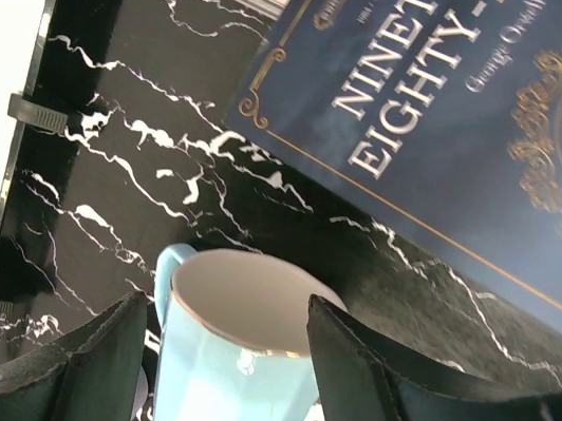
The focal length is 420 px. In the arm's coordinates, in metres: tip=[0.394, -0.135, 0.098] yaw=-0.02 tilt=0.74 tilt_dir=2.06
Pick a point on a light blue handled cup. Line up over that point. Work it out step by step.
Light blue handled cup: pixel (236, 389)
Going straight down, the gripper lands at: (266, 272)
Error right in the image ≈ 0.003 m
Error up in the image ≈ -0.037 m
Image right, in the arm's axes = (cos(yaw), sin(yaw)) = (cos(-0.02), sin(-0.02)) = (1.000, -0.020)
Image up, in the arm's axes = (-sin(yaw), cos(yaw)) = (0.020, 1.000)
Move = error right × image right + error up × image up = 0.003 × (1.000, -0.020) + (-0.037) × (0.020, 1.000) = (0.002, -0.037) m
Target = tip + move = (0.394, -0.135) + (0.002, -0.037) = (0.396, -0.172) m
Distance to move = √(0.002² + (-0.037)²) = 0.037 m
Lined up before moving (within 0.02 m)? 0.037 ≥ 0.02, so no
